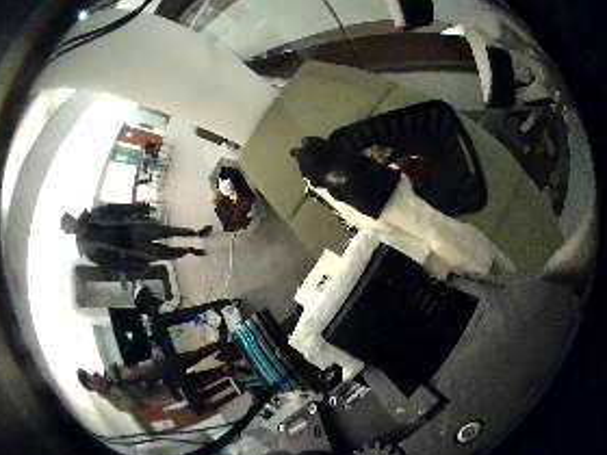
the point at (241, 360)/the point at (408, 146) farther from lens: The point at (241, 360).
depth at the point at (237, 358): 1199 millimeters.
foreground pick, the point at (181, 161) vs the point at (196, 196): The point at (196, 196).
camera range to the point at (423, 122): 356 millimeters.
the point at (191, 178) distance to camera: 2700 millimeters.
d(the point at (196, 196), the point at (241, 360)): 2538 millimeters.
